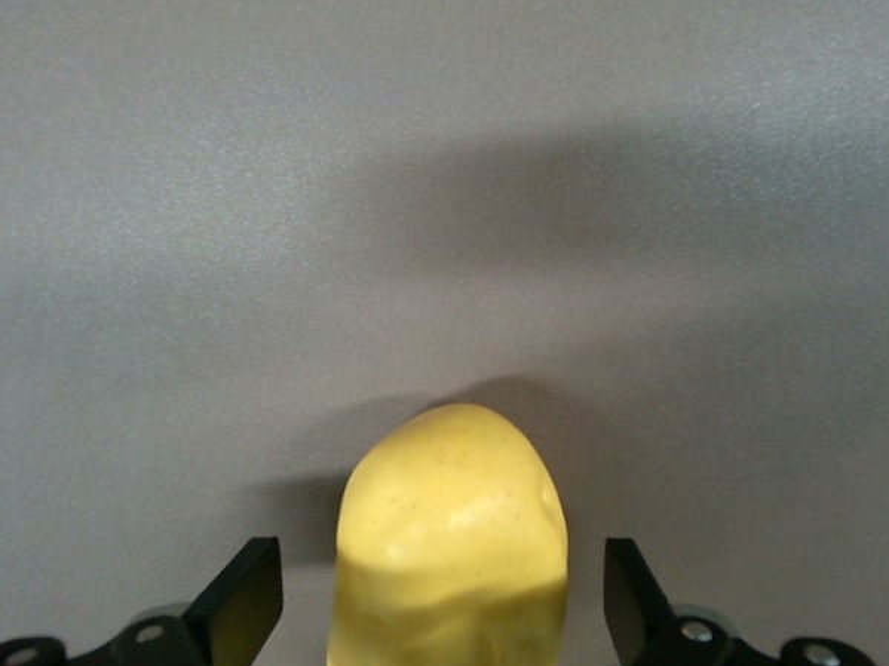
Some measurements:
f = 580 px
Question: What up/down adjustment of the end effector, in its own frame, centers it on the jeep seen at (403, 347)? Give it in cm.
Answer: Not in frame.

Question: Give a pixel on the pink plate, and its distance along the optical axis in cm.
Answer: Not found.

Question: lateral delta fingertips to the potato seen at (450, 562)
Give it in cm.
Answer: right 0.4

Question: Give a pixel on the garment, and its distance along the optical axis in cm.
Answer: Not found.

